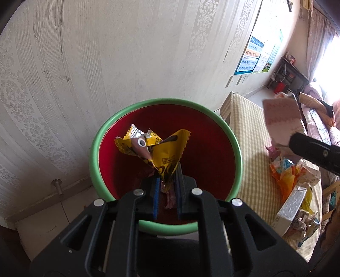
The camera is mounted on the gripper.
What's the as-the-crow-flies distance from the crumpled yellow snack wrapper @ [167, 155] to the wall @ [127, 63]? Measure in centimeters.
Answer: roughly 26.9 cm
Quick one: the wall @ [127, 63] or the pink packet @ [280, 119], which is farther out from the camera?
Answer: the wall
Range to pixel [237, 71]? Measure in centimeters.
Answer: roughly 67.1 cm
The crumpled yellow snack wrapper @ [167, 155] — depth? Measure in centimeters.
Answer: roughly 10.0 cm
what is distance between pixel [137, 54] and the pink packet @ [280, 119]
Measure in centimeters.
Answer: roughly 30.8 cm
